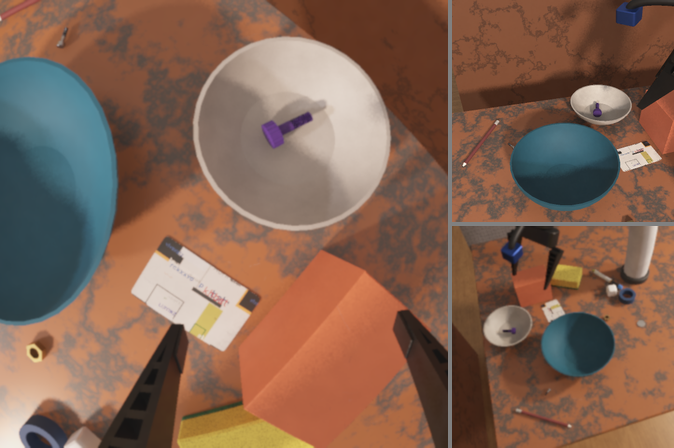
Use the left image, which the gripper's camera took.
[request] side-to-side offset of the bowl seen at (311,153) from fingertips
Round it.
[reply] 3 centimetres to the right or so.
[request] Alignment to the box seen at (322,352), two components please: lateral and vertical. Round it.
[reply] Move 2 centimetres to the right and 4 centimetres down to align with the box seen at (322,352).
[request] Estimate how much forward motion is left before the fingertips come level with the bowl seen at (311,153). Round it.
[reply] Approx. 14 centimetres.
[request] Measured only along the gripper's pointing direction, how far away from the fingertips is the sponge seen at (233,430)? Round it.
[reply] Estimated 2 centimetres.
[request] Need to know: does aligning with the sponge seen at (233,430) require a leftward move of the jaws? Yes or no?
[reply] yes
